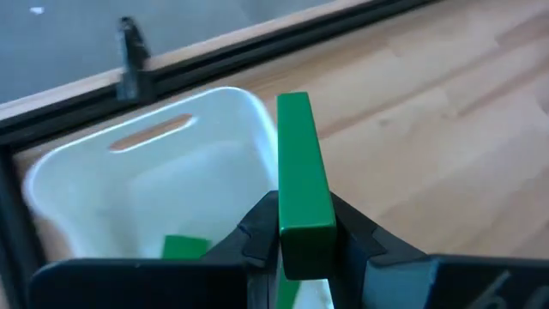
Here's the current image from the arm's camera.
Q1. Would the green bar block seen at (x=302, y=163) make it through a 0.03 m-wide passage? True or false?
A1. True

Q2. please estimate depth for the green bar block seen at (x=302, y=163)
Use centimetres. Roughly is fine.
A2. 9 cm

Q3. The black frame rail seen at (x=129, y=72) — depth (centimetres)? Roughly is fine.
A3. 22 cm

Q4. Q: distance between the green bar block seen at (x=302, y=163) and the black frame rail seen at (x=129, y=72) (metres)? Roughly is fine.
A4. 0.20 m

